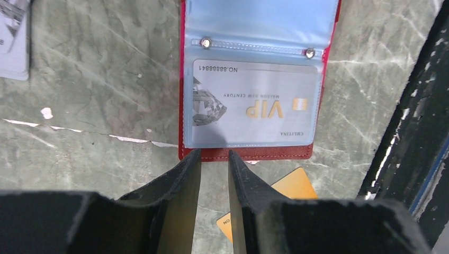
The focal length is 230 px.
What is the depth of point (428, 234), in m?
0.246
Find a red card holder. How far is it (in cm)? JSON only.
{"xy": [281, 153], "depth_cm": 17.3}
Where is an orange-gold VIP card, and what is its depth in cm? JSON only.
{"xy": [294, 186], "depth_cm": 19.5}
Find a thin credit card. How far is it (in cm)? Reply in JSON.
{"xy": [256, 99], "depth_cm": 15.4}
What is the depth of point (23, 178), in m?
0.147
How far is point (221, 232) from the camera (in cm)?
19.4
